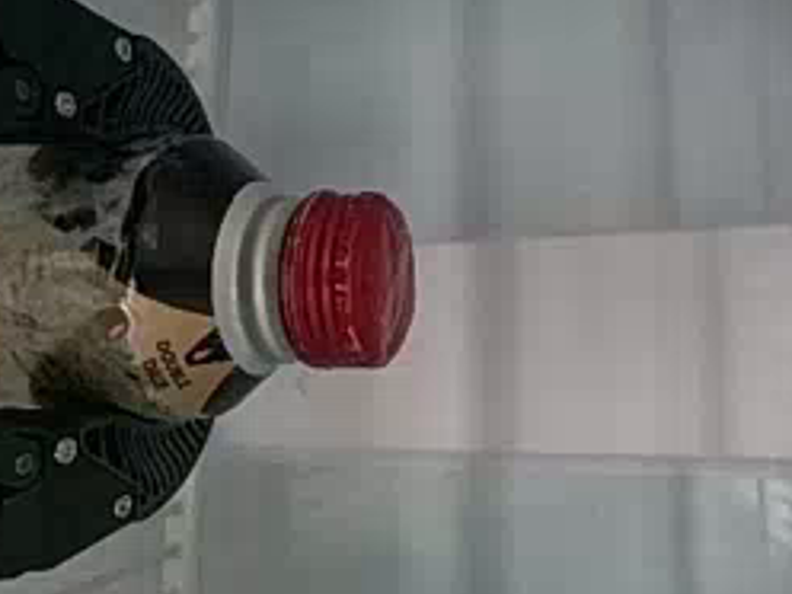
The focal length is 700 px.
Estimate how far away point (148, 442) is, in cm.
14.5
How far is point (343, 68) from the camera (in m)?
0.323
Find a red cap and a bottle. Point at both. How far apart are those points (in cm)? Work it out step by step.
Red cap: pixel (346, 260), depth ≈ 13.1 cm
Bottle: pixel (113, 279), depth ≈ 13.6 cm
Offset across the image ≈ 4.7 cm
Depth offset = 13.6 - 13.1 = 0.5 cm
Straight-line distance = sqrt(offset across the image^2 + depth offset^2) = sqrt(4.7^2 + 0.5^2) = 4.7 cm
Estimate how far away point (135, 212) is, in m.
0.138
